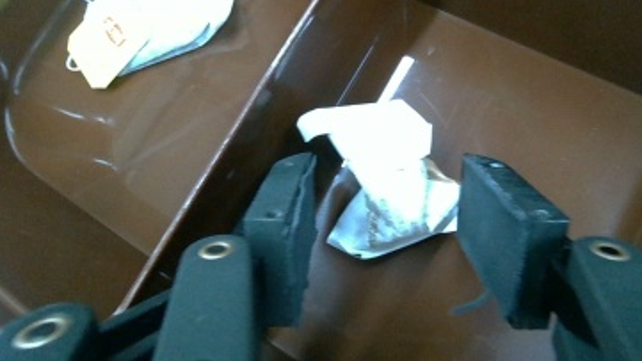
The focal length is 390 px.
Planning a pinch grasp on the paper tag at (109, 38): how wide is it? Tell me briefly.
Around 3.0 cm, I'd say.
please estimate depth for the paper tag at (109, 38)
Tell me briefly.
Roughly 14.0 cm.
